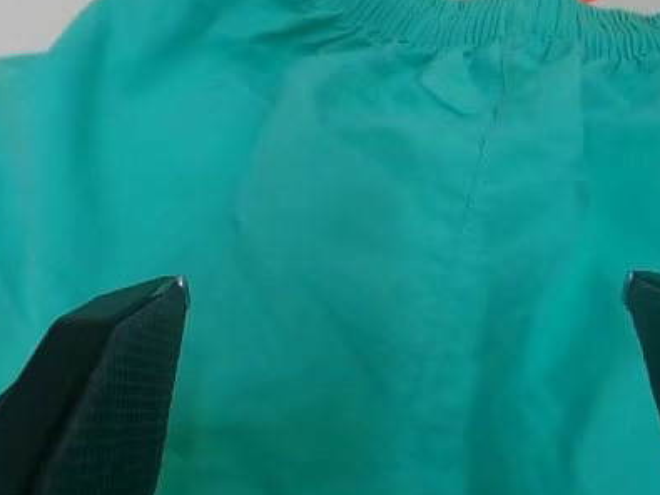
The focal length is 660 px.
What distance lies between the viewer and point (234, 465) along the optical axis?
0.518ft

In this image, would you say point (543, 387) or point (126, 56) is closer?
point (543, 387)

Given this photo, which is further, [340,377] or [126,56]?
[126,56]

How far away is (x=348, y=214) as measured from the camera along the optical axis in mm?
184

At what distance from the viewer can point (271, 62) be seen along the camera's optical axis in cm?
22.5

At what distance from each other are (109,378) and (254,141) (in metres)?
0.139

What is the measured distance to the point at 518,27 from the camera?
0.215 meters

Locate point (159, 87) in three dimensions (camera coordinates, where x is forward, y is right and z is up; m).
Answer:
(0.219, -0.056, 0.053)

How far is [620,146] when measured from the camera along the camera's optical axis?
0.195 metres

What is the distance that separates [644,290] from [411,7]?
162 mm

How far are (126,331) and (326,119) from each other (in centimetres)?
13.2

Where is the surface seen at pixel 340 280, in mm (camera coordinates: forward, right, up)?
(175, 3, -9)

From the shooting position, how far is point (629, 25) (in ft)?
0.720

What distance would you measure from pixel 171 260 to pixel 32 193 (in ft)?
0.145

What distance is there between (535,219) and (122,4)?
152 millimetres

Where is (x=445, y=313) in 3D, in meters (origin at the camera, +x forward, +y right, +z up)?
(0.170, 0.030, -0.017)

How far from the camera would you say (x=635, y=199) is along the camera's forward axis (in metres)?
0.188

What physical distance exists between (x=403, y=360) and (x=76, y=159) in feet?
0.366

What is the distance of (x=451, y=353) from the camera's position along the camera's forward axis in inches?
6.54

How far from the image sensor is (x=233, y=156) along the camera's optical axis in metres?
0.205
